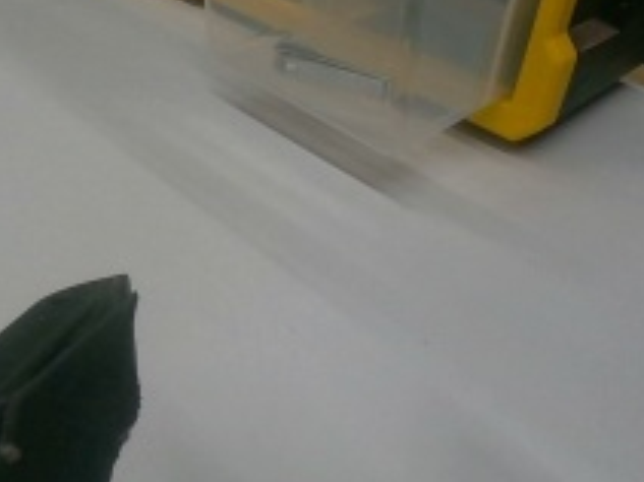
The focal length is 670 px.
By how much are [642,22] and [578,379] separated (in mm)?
226

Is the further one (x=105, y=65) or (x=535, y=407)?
(x=105, y=65)

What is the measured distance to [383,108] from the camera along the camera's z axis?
0.816 ft

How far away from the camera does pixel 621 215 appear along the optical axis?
28.4 cm

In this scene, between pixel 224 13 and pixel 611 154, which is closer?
pixel 224 13

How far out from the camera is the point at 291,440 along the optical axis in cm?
17.8

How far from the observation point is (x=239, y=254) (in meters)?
0.239

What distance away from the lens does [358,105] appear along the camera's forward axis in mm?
256

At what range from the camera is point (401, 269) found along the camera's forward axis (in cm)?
24.0

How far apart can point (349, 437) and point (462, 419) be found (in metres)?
0.034

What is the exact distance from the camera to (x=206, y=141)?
11.76 inches

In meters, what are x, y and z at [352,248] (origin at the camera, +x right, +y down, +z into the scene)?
(0.012, 0.003, 0.247)

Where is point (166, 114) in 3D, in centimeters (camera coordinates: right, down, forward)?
(-7.2, -5.9, 31.5)

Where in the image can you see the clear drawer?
(379, 16)

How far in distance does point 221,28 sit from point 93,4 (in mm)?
161

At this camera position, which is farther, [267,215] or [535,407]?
[267,215]

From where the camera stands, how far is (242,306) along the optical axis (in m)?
0.218

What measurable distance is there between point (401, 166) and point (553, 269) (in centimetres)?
8.5
